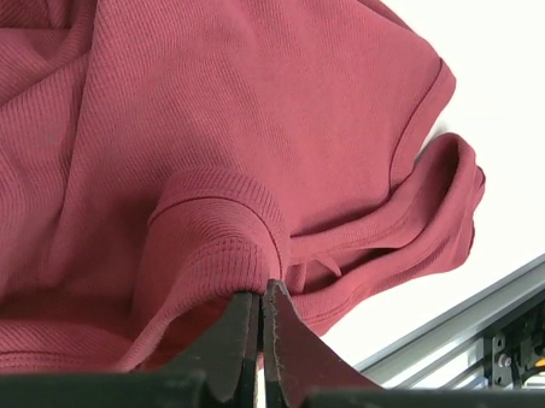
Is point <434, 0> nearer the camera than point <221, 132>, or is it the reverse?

point <221, 132>

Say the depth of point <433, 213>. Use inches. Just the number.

12.6

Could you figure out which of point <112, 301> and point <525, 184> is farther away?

point <525, 184>

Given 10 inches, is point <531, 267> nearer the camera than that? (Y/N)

N.

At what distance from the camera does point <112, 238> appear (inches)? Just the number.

7.6

